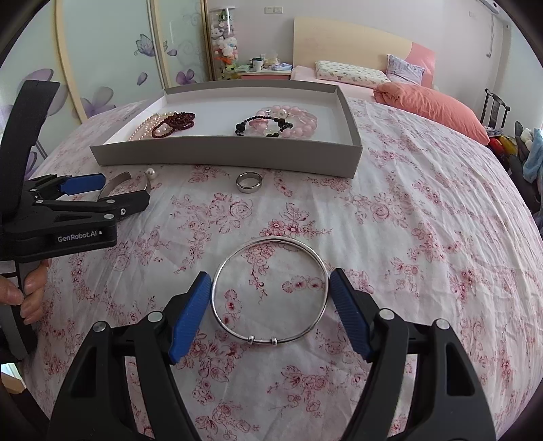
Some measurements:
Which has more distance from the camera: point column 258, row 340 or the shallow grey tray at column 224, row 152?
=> shallow grey tray at column 224, row 152
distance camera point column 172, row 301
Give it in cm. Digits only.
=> 8.4
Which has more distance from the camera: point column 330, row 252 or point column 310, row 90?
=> point column 310, row 90
